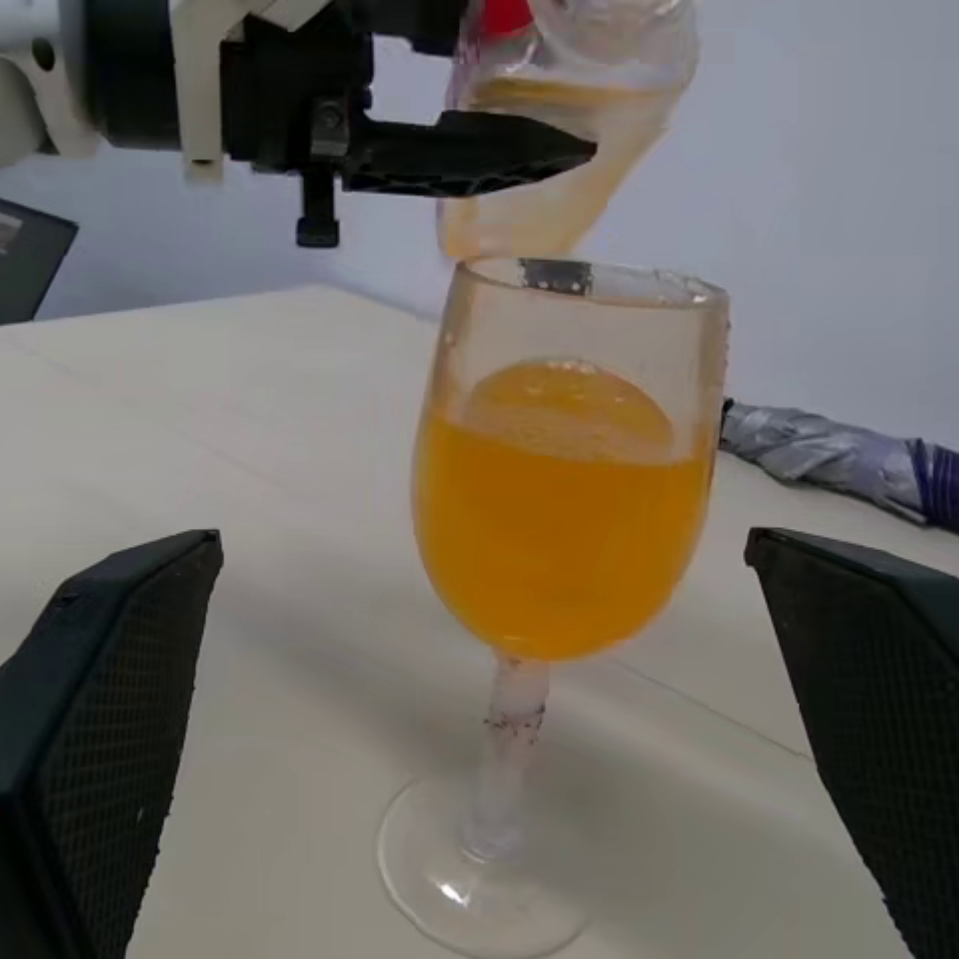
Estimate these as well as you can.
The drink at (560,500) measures 6.9 centimeters across.
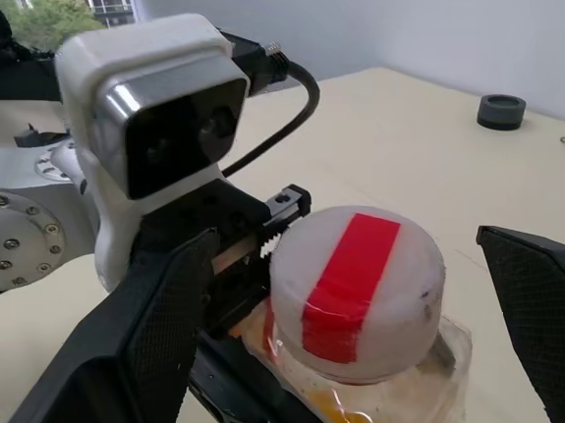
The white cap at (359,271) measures 4.1 centimeters across.
